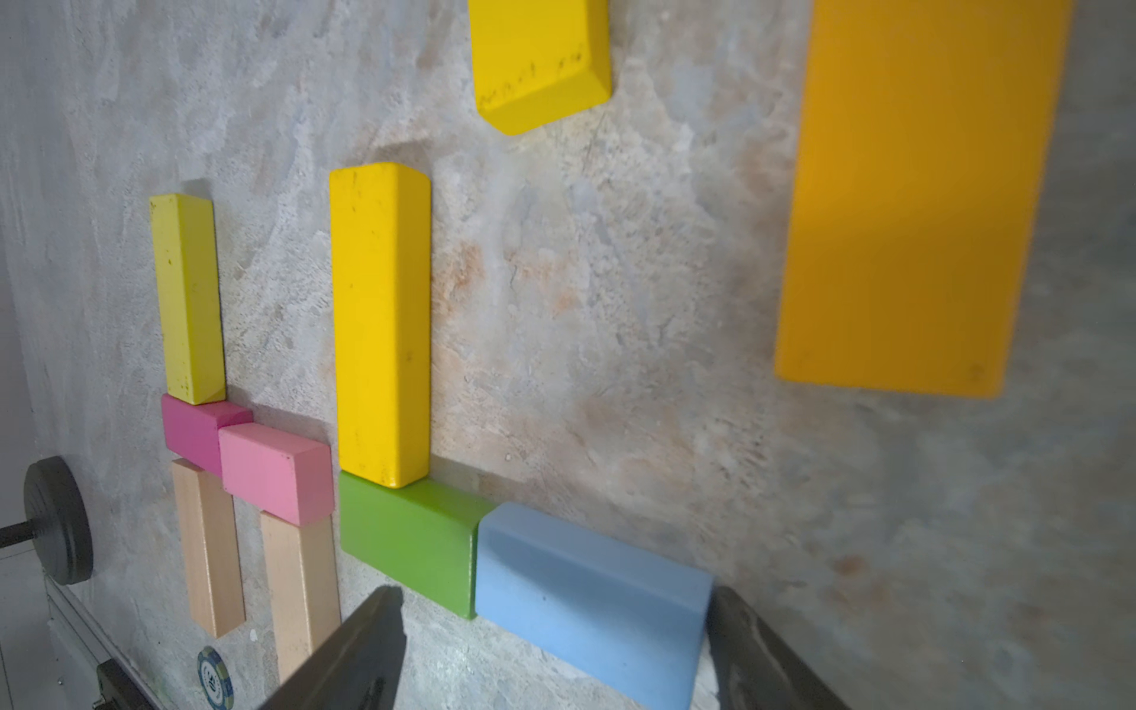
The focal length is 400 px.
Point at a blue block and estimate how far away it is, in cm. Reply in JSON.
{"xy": [597, 600], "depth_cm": 9.7}
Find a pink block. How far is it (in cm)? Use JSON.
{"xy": [278, 467], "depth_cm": 16.2}
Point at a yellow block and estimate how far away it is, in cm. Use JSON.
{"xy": [932, 80], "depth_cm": 6.1}
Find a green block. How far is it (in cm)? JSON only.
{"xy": [408, 528], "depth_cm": 12.8}
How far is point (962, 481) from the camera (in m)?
0.07
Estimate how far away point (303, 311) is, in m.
0.17
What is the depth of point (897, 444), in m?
0.08
